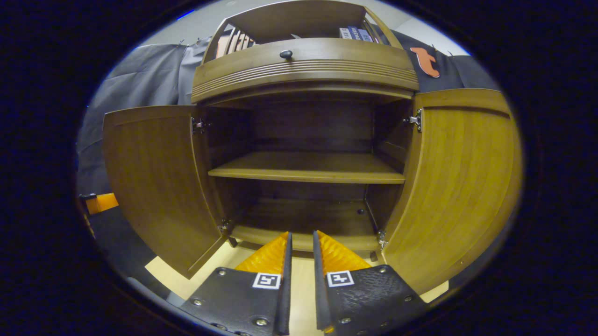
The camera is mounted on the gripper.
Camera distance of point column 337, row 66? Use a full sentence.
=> In camera coordinates, point column 337, row 66 has a depth of 21 cm.
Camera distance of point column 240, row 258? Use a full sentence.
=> In camera coordinates, point column 240, row 258 has a depth of 44 cm.
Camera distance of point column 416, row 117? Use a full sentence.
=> In camera coordinates, point column 416, row 117 has a depth of 22 cm.
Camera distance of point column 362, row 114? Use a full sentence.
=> In camera coordinates, point column 362, row 114 has a depth of 52 cm.
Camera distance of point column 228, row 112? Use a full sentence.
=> In camera coordinates, point column 228, row 112 has a depth of 43 cm.
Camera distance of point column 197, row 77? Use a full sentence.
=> In camera coordinates, point column 197, row 77 has a depth of 25 cm.
